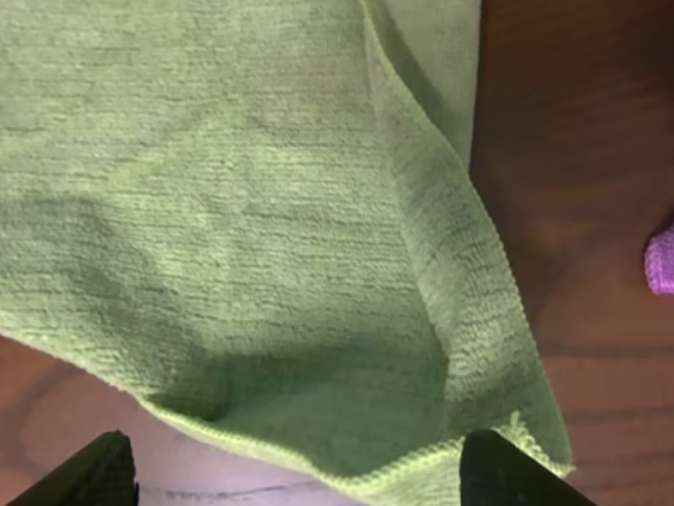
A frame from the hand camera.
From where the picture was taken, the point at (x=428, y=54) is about 220 mm away.
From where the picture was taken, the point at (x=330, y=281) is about 229 mm away.
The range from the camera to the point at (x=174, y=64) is 241 mm.
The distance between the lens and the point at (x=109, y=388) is 242 mm.
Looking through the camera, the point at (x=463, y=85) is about 220 mm away.
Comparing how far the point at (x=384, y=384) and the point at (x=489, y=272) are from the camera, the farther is the point at (x=384, y=384).
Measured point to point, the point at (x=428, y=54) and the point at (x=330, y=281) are 96 mm apart.
